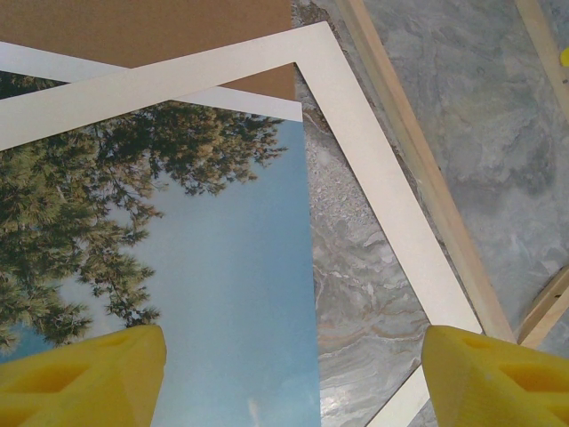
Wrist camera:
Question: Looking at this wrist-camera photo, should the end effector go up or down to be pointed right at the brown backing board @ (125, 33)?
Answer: up

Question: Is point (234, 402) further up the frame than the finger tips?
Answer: no

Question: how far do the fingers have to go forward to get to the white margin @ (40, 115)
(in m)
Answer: 0.119m

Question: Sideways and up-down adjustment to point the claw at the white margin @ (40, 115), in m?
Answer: left 0.136m; up 0.040m

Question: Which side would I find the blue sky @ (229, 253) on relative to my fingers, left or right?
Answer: left

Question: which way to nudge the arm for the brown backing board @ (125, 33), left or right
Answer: left

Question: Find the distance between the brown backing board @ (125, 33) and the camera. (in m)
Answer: 0.215m

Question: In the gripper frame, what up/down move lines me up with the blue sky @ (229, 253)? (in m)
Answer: down 0.045m

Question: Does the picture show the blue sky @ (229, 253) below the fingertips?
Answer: no

